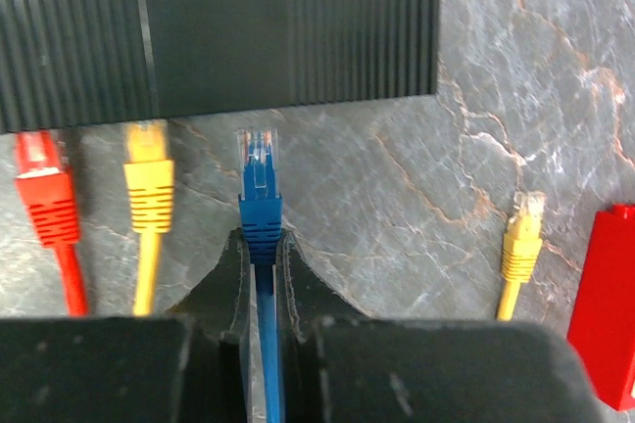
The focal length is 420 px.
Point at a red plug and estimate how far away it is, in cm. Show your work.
Pixel: (45, 178)
Endpoints: (34, 227), (78, 219)
Apparent span = sqrt((78 - 34)^2 + (227 - 219)^2) = 45 px
Physical span ≈ 1.2 cm
Distance = focal length * physical span / apparent span = 420 * 1.2 / 45 = 11.2 cm
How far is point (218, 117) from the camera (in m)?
0.14
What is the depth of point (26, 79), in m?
0.10
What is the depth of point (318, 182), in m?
0.16
